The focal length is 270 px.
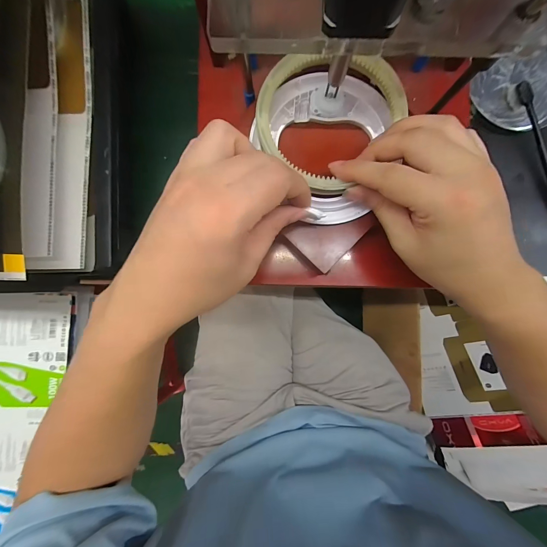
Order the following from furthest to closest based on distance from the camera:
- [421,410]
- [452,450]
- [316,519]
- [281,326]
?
[421,410] → [452,450] → [281,326] → [316,519]

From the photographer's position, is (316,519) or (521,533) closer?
(521,533)

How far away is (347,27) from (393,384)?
0.460 m

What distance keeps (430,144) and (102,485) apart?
37.7 centimetres

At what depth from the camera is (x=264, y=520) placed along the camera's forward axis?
0.280 m

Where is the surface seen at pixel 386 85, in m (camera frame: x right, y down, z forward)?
(0.095, -0.158, 0.228)

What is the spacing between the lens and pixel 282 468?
1.173 feet

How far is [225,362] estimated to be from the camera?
430mm

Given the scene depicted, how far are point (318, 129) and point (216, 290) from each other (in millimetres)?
182

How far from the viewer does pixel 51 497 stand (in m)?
0.213

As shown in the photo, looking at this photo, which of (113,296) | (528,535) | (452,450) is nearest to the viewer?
(113,296)

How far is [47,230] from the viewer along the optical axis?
23.0 centimetres

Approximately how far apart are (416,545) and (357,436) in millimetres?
149

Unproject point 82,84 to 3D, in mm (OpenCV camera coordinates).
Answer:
(-181, -179, 257)

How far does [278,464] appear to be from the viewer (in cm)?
36.5

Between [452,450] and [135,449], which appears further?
[452,450]

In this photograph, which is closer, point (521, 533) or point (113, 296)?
point (113, 296)

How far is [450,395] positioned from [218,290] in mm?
823

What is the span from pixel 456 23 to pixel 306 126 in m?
0.120

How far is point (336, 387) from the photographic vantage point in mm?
442

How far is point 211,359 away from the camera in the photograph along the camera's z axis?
0.431 metres

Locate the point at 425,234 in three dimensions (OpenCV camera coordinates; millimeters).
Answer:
(106, -27, 189)

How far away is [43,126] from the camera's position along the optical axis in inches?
9.10
